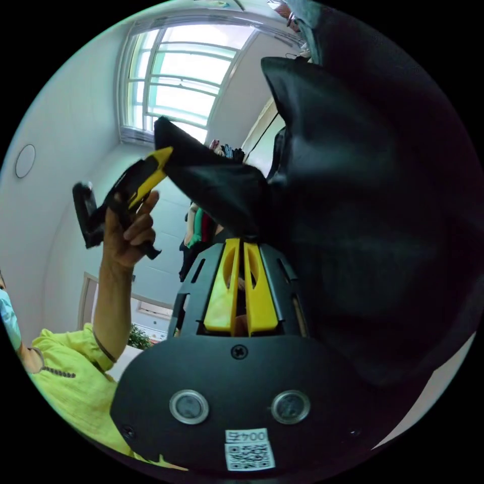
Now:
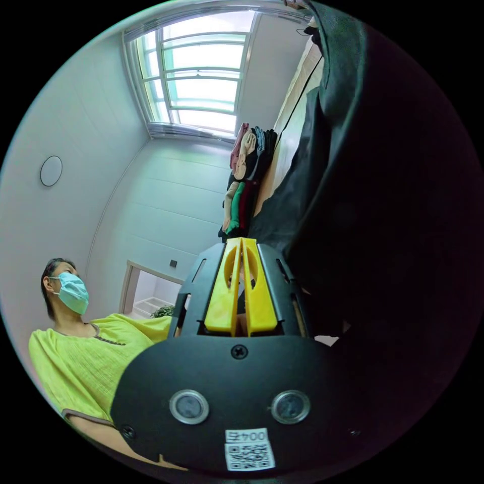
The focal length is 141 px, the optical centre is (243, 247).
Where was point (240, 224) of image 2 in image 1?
[203, 238]
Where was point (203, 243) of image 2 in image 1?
[164, 257]
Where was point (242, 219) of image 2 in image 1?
[204, 233]
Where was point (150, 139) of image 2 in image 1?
[120, 143]
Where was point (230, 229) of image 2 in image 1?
[192, 243]
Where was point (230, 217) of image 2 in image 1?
[193, 231]
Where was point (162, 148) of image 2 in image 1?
[130, 154]
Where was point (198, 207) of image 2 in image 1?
[160, 219]
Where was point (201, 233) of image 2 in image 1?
[162, 247]
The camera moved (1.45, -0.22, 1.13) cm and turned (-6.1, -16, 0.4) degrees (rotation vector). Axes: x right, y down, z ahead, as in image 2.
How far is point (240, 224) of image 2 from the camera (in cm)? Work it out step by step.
Same point in image 1: (203, 238)
Lens distortion: small
Without the rotation = (203, 238) rotated by (6.1, 16, -0.4) degrees = (243, 223)
Disparity in x = 243 - 240 = 3 px, too small to triangulate
Depth by eye ≈ 113.9 cm
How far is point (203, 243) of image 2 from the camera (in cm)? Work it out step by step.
Same point in image 1: (164, 257)
Lens distortion: too large to triangulate
Depth by eye ≈ 223.7 cm
